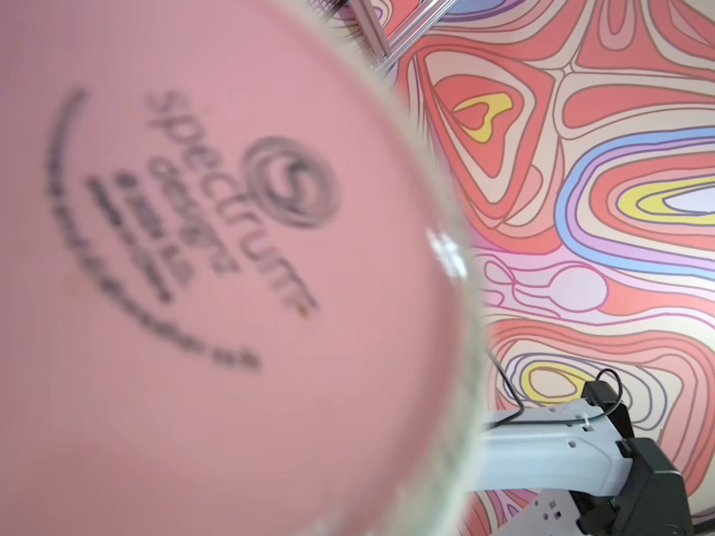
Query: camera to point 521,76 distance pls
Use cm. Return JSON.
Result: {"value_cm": 69.5}
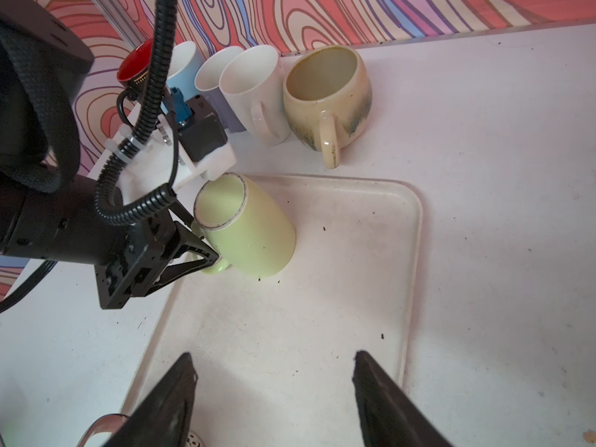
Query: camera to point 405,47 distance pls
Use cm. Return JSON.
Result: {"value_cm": 38.4}
